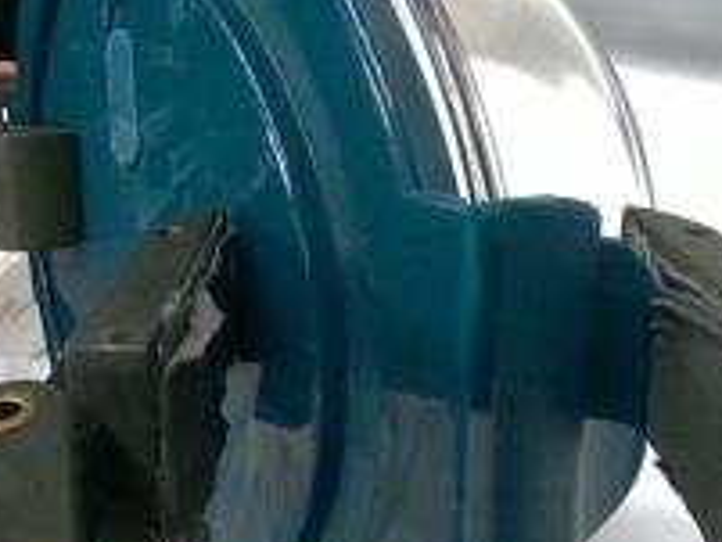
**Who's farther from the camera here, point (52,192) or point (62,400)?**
Point (52,192)

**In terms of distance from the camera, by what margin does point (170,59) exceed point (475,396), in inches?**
Roughly 1.5 inches

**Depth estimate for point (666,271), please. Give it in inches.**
Roughly 3.3 inches

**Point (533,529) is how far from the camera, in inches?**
Roughly 3.0 inches

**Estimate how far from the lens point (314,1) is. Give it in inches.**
Roughly 3.2 inches

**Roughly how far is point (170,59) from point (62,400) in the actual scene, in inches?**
Roughly 2.4 inches

